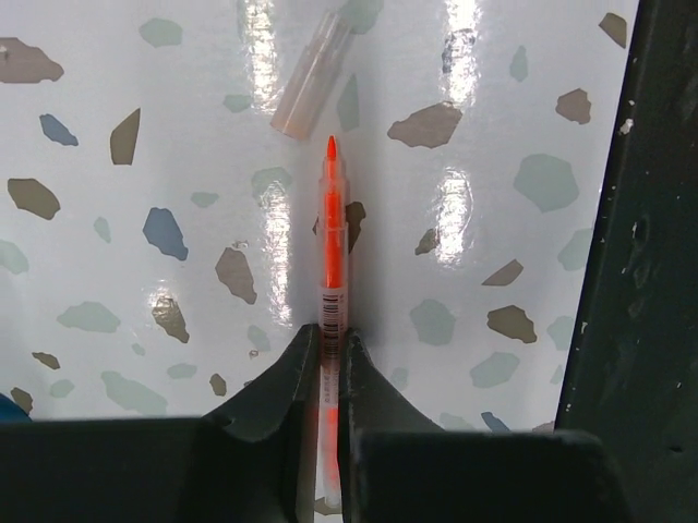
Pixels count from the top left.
Question: Determine whether the surface at 440,31 or the surface at 144,342 is closer to the camera.
Answer: The surface at 440,31.

Question: Determine whether the surface at 248,148 or the surface at 302,385 is closer to the camera.
Answer: The surface at 302,385.

Question: From the viewpoint of this shot, is the surface at 249,49 under 250mm away?
Answer: Yep.

Question: Distance, the surface at 440,31 to the surface at 676,239 in millimeters?
Answer: About 96mm.

